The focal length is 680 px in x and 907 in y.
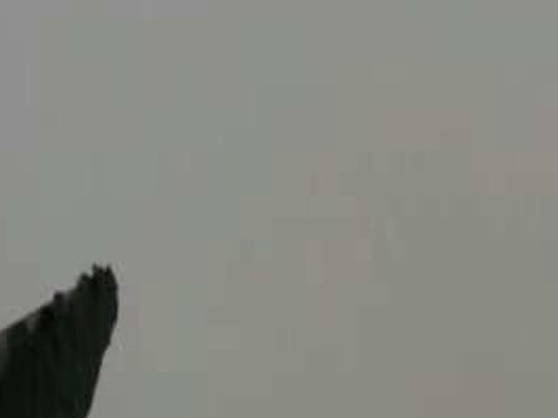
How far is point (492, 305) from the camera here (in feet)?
1.201

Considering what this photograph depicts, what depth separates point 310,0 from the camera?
0.368m

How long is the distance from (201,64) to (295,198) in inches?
2.99

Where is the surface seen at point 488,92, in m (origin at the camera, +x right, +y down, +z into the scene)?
(0.110, -0.046, 0.351)

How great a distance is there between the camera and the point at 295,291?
39.3 cm

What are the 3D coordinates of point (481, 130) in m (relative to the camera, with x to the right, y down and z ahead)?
(0.107, -0.031, 0.354)

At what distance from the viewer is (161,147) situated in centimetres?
40.1

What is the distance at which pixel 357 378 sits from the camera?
0.392 meters

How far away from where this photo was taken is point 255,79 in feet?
1.251

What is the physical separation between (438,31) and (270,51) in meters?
0.090

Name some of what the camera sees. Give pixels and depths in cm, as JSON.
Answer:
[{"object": "wall", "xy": [392, 350], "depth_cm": 38.4}]

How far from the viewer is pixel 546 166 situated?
1.143ft

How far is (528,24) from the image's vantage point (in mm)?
341

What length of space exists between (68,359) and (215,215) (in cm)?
29.3

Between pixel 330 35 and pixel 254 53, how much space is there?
0.043 metres
